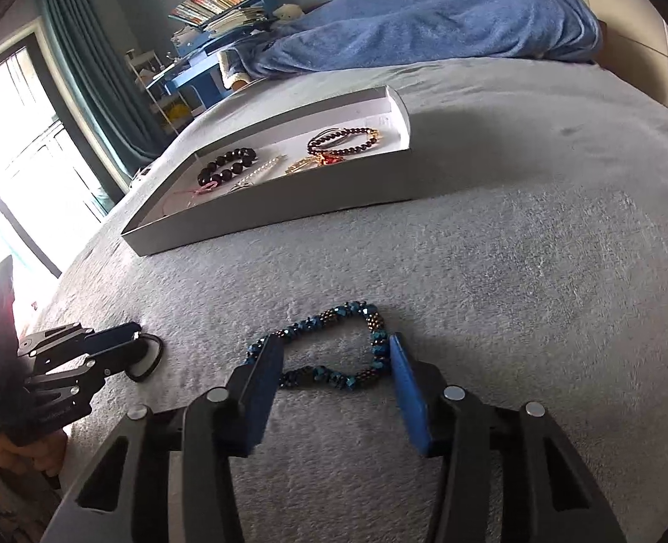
Out of the fuzzy grey blanket at (539, 256) and the surface at (136, 351), which is closer in?
=> fuzzy grey blanket at (539, 256)
Say whether the surface at (285, 229) sits closer to the lens than the surface at (166, 131) does. Reply YES or NO.
=> YES
For this image, determine the depth of the surface at (304, 163). Use inches. Digits only.
=> 9.7
Please tell me the depth of the surface at (267, 397) as seen from the camera. Use inches. Digits only.
=> 3.5
